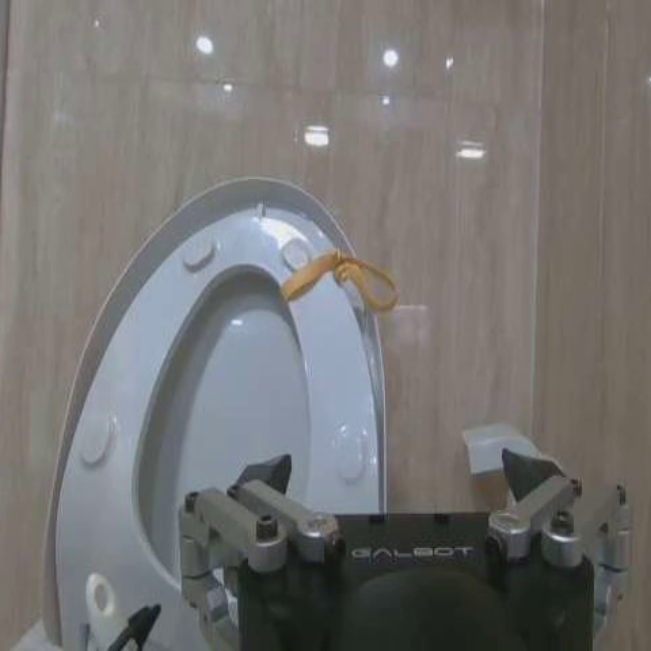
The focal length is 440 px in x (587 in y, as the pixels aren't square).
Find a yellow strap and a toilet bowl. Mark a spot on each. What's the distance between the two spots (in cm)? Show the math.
Yellow strap: pixel (346, 267), depth ≈ 54.9 cm
Toilet bowl: pixel (210, 376), depth ≈ 58.0 cm
Gap across the image ≈ 21.0 cm
Depth gap = 58.0 − 54.9 = 3.1 cm
Total distance = √(gap across the image² + depth gap²) = √(21.0² + 3.1²) = 21.2 cm
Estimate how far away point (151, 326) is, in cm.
54.4
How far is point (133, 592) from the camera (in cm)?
48.5
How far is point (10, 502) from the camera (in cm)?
67.2
